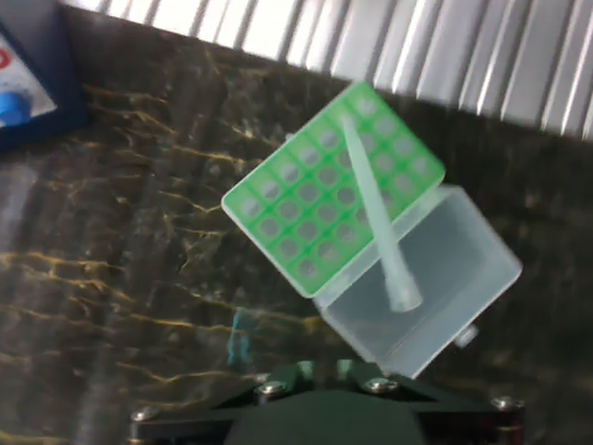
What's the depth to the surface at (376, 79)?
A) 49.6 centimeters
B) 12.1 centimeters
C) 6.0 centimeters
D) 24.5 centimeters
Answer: A
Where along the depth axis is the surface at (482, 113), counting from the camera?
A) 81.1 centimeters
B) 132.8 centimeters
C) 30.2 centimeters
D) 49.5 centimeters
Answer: D
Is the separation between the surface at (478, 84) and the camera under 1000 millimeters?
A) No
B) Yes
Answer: B
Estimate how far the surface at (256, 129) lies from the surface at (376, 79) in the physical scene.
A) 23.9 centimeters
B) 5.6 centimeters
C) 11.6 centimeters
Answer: C
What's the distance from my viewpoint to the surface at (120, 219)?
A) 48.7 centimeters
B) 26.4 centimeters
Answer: A
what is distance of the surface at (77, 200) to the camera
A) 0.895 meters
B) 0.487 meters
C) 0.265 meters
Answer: B
